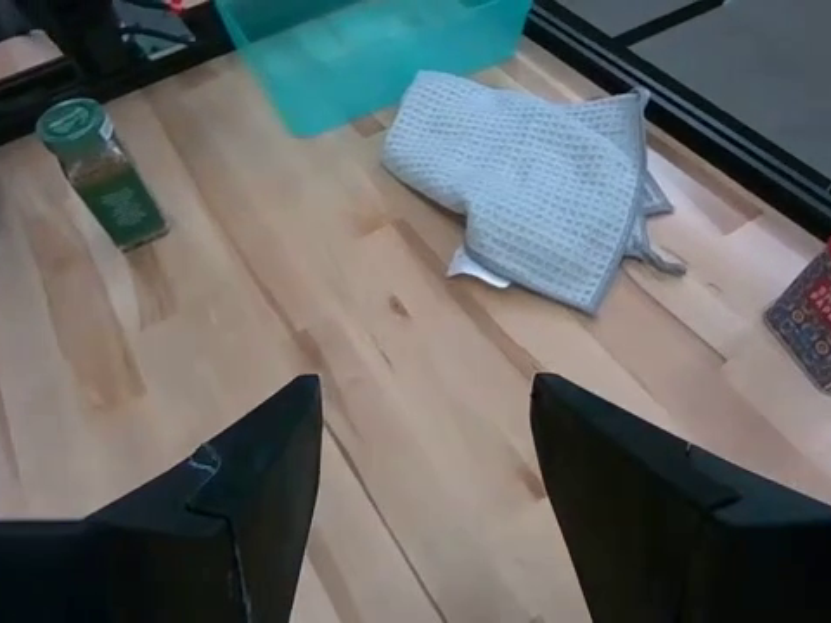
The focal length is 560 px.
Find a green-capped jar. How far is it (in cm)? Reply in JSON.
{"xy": [75, 132], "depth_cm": 36.0}
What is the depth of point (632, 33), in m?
2.019
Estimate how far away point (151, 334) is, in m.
0.396
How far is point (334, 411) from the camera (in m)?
0.353
